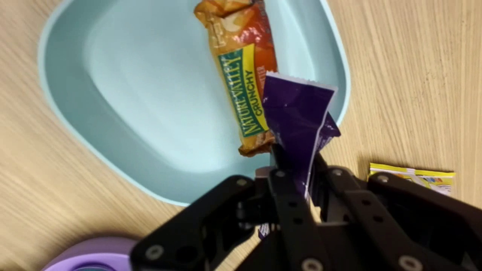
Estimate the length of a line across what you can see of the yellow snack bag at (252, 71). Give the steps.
True span ≈ 3.8 cm
Edges: (222, 79), (277, 65)
Span in pixels = √((277 - 222)² + (79 - 65)²) = 57 px
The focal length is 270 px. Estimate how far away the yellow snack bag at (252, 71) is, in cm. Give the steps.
Distance = focal length · true span / span in pixels = 270 · 3.8 / 57 = 18.0 cm
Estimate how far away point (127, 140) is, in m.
0.217
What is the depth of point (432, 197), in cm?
10.5
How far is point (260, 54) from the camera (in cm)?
17.7
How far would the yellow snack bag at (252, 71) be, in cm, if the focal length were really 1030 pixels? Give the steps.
Distance = focal length · true span / span in pixels = 1030 · 3.8 / 57 = 68.7 cm
